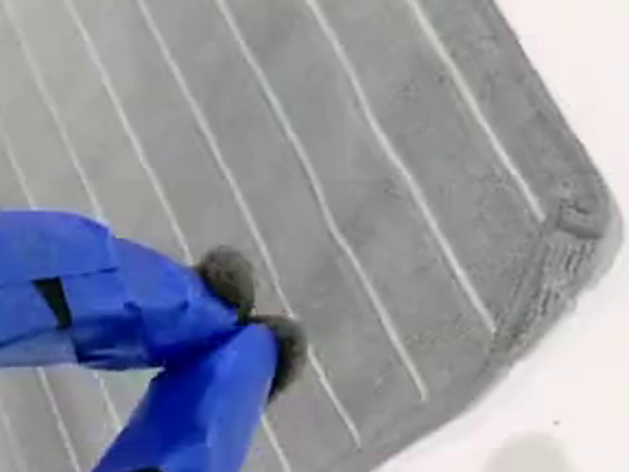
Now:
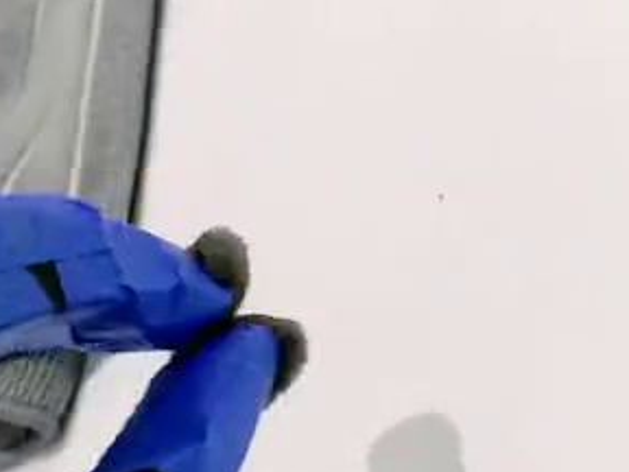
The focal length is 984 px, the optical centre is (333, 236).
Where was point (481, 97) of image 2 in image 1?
[583, 343]
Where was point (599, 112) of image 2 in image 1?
out of view
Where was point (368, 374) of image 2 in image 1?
out of view
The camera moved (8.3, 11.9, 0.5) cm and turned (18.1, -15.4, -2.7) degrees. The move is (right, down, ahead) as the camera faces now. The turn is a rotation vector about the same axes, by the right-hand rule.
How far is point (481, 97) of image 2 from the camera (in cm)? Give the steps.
In image 1: (583, 343)
Lens distortion: small
With the camera's turn undone = (583, 343) rotated by (-18.1, 15.4, 2.7) degrees = (924, 740)
Shift in y = 740 − 97 = 643 px
Pixels from centre = 740 − 236 = 504 px
Depth = (focal length × move down − pixels from centre × move ahead) / shift = (984 × 11.9 − 504 × 0.5) / 643 = (11709.6 − 252) / 643 = 11457.6 / 643 = 17.8 cm
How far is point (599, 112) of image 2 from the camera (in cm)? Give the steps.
In image 1: out of view, so can't triangulate
Depth ≈ 15.5 cm
